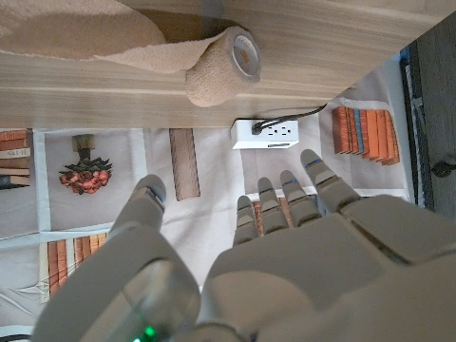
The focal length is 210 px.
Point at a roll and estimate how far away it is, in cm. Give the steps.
Location: (222, 75)
Edge pixels: (193, 101), (254, 44)
Apparent size = sqrt((254 - 193)^2 + (101 - 44)^2) = 83 px
Physical size: about 8.3 cm
Depth = focal length * physical size / apparent size = 210 * 8.3 / 83 = 21.0 cm
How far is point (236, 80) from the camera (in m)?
0.19
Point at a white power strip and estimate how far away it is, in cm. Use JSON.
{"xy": [279, 137], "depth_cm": 45.3}
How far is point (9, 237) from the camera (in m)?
0.41
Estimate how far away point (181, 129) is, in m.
0.49
